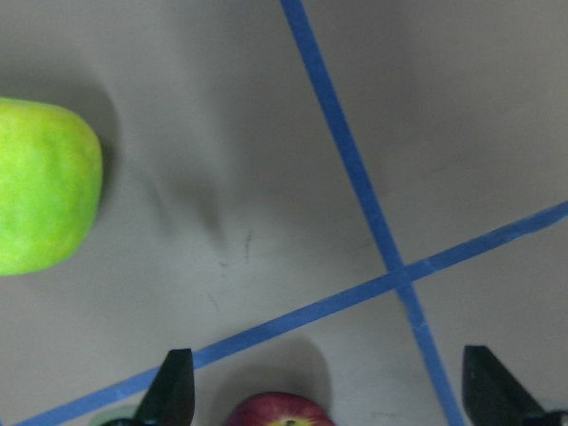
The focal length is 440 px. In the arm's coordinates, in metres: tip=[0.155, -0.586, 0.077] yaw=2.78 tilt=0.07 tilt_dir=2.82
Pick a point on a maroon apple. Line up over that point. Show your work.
Maroon apple: pixel (265, 409)
Spot straight below the gripper: (303, 286)
Gap right in the image ≈ -0.023 m
Gap up in the image ≈ -0.067 m
Image right, in the arm's axes = (cos(yaw), sin(yaw)) = (cos(2.78), sin(2.78)) = (-0.935, 0.354)
Image up, in the arm's axes = (-sin(yaw), cos(yaw)) = (-0.354, -0.935)
Move = gap right * image right + gap up * image up = -0.023 * (-0.935, 0.354) + (-0.067) * (-0.354, -0.935) = (0.045, 0.055) m
New position = tip + move = (0.155, -0.586) + (0.045, 0.055) = (0.200, -0.531) m
Distance to move = sqrt(0.045^2 + 0.055^2) = 0.071 m
Lined up already (within 0.02 m)? 0.071 >= 0.02, so no
